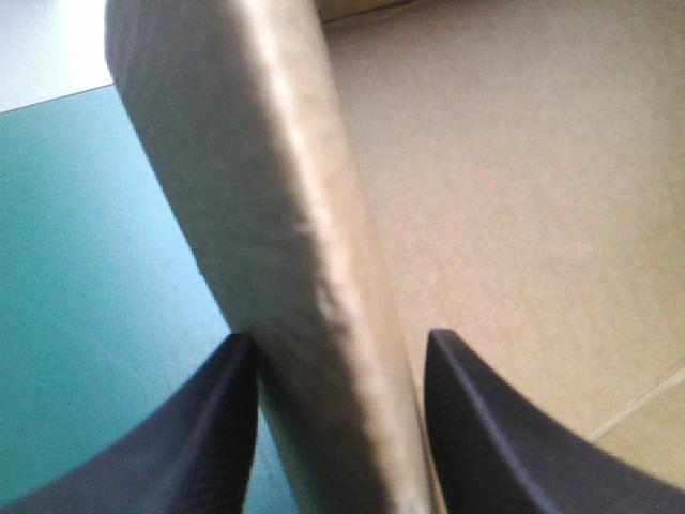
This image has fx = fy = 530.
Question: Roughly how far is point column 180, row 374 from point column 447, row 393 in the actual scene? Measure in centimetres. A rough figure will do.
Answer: 33

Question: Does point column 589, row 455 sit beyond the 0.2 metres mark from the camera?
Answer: no

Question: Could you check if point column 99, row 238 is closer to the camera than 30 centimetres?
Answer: no

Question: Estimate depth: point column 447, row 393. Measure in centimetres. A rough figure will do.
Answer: 10

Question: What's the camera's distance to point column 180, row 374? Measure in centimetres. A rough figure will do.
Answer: 39

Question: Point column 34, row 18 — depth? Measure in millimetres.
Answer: 556

